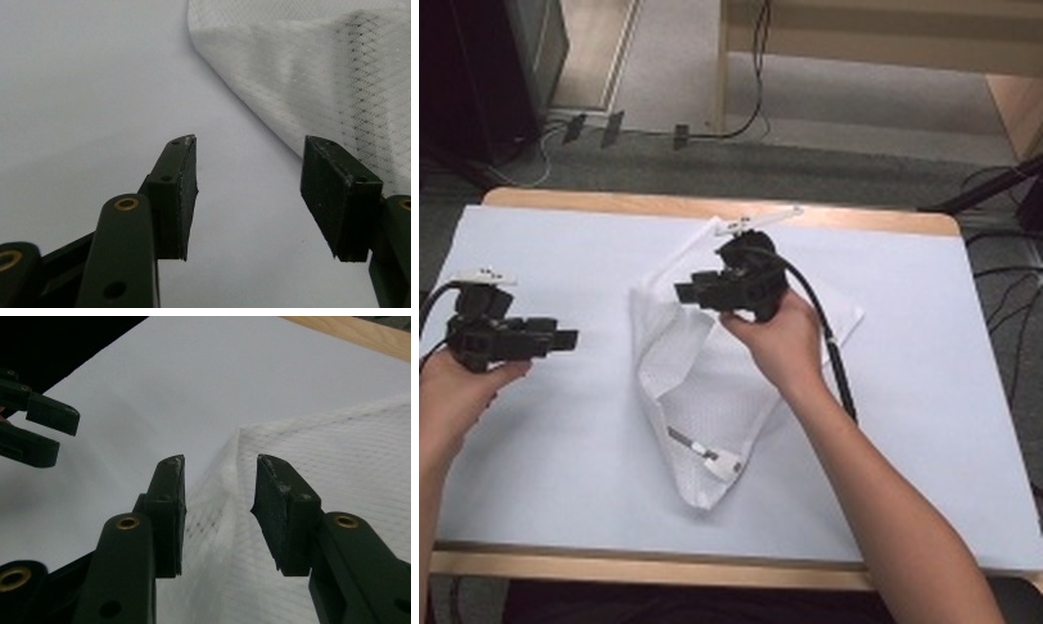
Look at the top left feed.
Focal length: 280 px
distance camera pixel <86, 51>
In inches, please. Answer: Approximately 7.8 in.
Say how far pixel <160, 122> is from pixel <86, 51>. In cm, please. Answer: Approximately 7.3 cm.
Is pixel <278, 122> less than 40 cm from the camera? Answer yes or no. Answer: Yes.
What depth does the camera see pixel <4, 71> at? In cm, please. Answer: Approximately 17.6 cm.
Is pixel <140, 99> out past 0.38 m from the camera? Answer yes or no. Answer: No.
